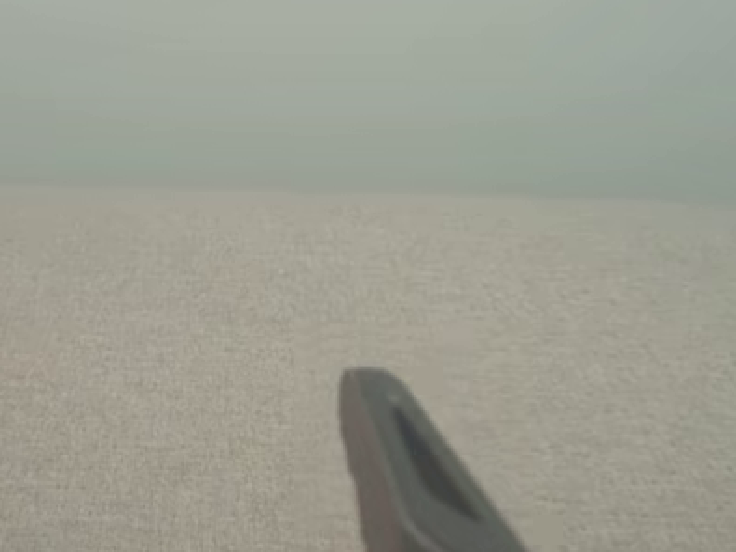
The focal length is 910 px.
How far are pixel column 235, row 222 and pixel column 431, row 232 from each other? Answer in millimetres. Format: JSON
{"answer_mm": 103}
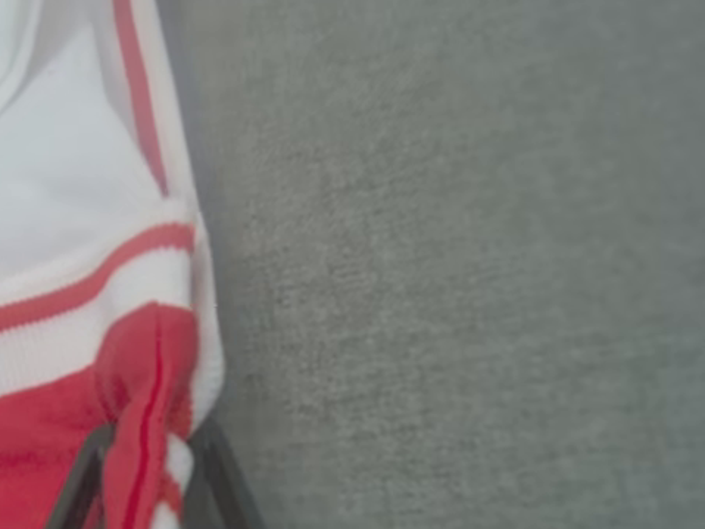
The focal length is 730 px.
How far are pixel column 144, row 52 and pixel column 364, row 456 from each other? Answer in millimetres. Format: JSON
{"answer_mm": 75}
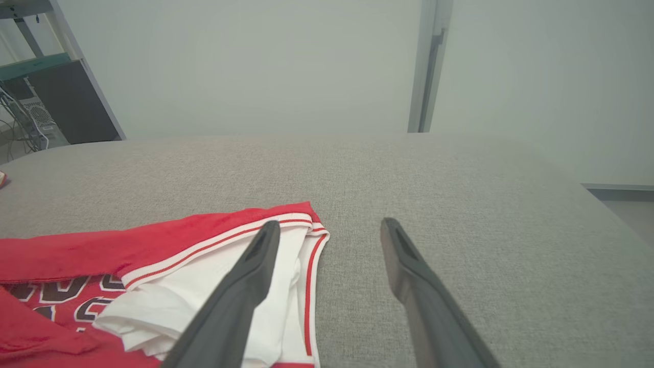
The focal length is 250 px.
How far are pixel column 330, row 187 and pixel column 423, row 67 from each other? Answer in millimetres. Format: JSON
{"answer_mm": 539}
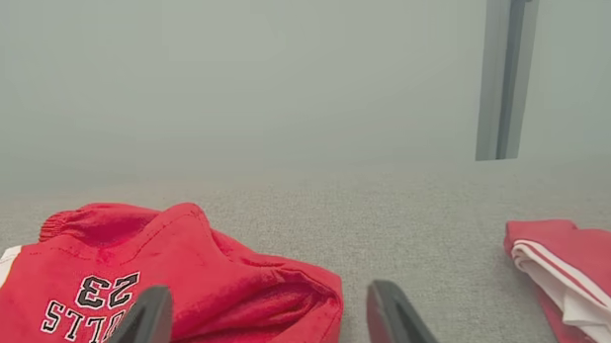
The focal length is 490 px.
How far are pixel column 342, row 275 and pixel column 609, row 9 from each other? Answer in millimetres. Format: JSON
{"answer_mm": 628}
